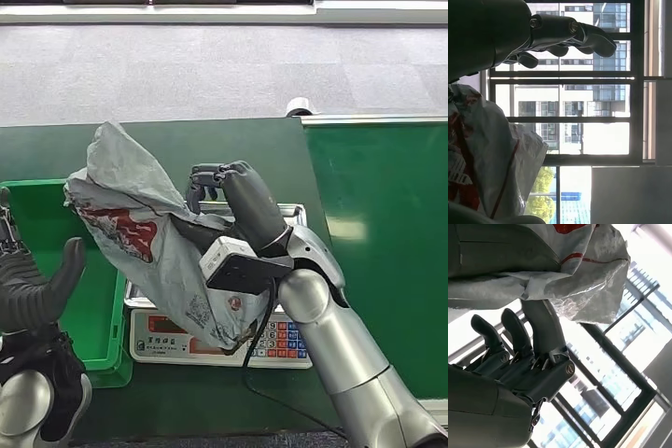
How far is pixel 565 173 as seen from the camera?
10.773 feet

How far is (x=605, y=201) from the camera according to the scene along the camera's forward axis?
9.906ft

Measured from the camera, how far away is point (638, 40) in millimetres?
3032

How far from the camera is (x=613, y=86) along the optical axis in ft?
10.343

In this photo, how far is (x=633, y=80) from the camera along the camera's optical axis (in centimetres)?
309.5

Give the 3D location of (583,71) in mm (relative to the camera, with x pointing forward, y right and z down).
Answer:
(3174, 363, -636)

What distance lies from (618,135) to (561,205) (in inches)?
58.04

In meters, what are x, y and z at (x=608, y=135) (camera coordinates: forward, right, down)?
(3.205, 0.773, 0.375)

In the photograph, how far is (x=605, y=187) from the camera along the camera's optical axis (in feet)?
9.946

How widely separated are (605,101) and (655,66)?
35.50 inches

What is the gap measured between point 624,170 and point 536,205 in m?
1.541

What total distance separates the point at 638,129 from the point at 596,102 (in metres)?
0.764

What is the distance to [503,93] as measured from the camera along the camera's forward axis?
3349 mm

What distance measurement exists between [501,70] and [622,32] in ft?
6.590

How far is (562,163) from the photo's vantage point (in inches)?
127.02

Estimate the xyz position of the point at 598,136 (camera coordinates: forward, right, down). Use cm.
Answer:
(321.9, 62.0, 39.1)

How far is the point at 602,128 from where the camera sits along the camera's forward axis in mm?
3212

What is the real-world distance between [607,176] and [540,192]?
3.772ft
